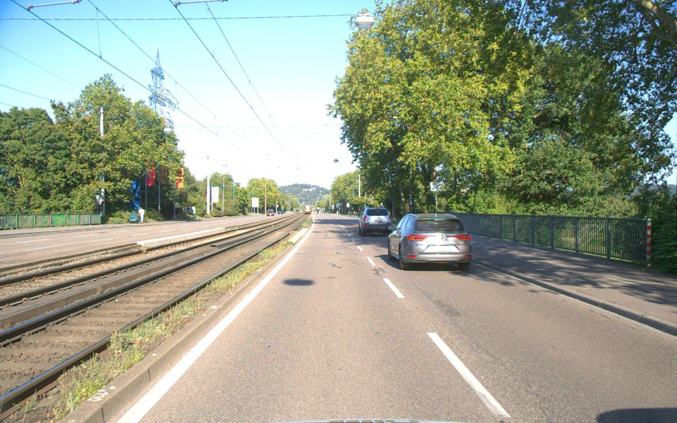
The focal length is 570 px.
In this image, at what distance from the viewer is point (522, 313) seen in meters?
8.56

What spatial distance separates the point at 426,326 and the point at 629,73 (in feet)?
55.2

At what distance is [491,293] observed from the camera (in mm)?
10829

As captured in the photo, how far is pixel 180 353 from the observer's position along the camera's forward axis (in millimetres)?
5869

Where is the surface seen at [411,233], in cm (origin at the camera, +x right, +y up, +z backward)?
(168, -60, -1413)

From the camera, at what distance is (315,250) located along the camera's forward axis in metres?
21.7

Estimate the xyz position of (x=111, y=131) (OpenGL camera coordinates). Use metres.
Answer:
(-24.52, 7.70, -59.96)

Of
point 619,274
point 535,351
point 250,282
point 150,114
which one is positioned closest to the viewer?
point 535,351

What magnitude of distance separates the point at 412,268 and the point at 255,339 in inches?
320

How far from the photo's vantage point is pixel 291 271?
14146 mm

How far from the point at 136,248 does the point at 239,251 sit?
4457 mm

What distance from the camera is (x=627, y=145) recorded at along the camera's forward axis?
71.1ft

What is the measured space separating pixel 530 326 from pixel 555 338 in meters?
0.69

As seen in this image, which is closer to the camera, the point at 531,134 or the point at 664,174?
the point at 664,174

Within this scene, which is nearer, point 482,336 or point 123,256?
point 482,336

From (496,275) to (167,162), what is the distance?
2344 inches

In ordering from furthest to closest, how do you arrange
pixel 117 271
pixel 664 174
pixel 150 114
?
pixel 150 114 > pixel 664 174 > pixel 117 271

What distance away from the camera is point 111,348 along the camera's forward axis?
6.95 meters

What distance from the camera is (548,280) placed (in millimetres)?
12277

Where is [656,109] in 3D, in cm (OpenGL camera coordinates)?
(1141, 345, -2083)

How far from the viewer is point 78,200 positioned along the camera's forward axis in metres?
51.7

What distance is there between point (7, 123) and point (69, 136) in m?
5.69
